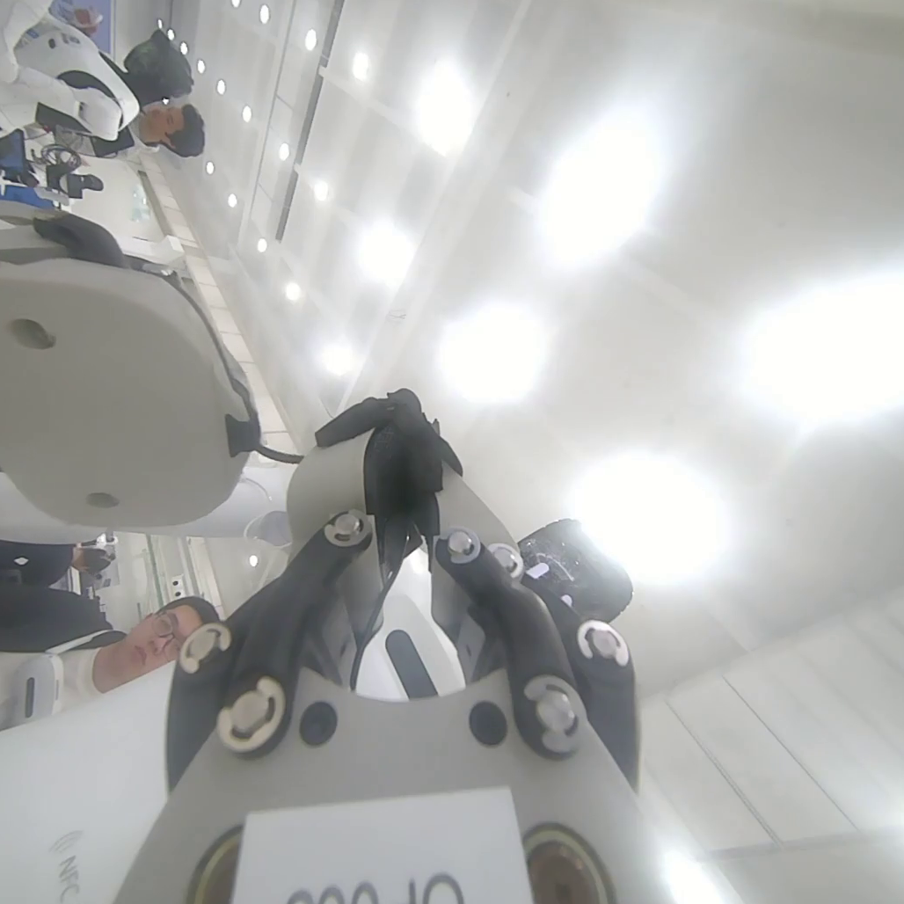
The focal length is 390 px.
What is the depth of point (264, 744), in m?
0.057
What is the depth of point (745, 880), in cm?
385.0
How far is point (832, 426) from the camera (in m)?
3.607
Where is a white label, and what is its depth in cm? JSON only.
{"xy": [452, 851], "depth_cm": 4.9}
